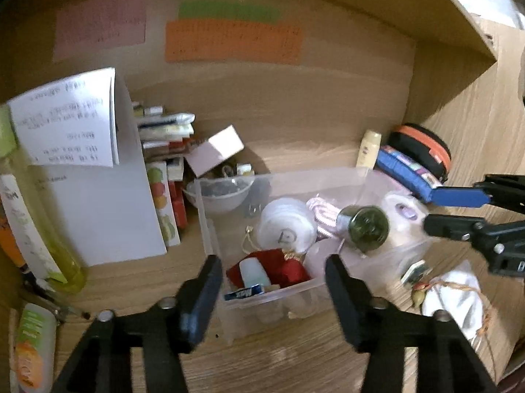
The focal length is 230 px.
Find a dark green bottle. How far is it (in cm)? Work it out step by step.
Location: (366, 227)
Edge pixels: (350, 246), (375, 205)
Size in pixels = √((375 − 350)² + (246 − 205)²) = 48 px
Real size ≈ 4.2 cm
Distance from the camera = focal length × real size ÷ size in pixels = 230 × 4.2 ÷ 48 = 20.1 cm
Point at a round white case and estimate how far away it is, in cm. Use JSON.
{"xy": [284, 227], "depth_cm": 22.8}
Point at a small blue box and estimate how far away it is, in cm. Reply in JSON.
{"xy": [244, 292], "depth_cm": 13.4}
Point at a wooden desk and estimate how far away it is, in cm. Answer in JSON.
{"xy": [274, 387], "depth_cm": 13.8}
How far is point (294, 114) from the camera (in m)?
0.359
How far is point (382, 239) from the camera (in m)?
0.187
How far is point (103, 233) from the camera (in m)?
0.191
